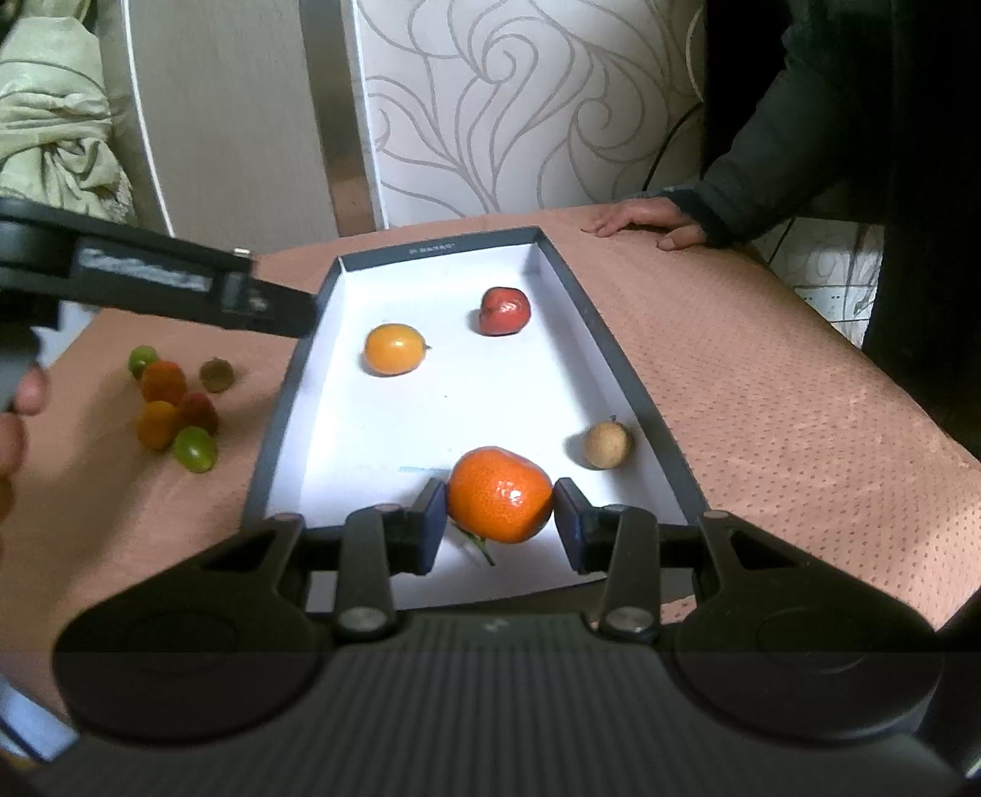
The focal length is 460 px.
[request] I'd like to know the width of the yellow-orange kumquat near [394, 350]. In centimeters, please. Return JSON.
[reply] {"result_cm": 4.0}
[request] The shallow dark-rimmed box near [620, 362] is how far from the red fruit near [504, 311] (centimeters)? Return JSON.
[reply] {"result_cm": 9.6}
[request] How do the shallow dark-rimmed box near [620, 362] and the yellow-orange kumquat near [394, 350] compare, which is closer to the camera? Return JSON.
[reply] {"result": "shallow dark-rimmed box"}
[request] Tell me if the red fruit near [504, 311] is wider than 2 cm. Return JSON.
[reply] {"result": true}
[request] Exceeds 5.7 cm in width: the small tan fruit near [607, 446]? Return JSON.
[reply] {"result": false}
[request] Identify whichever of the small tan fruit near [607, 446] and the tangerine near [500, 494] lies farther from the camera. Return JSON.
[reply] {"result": "small tan fruit"}
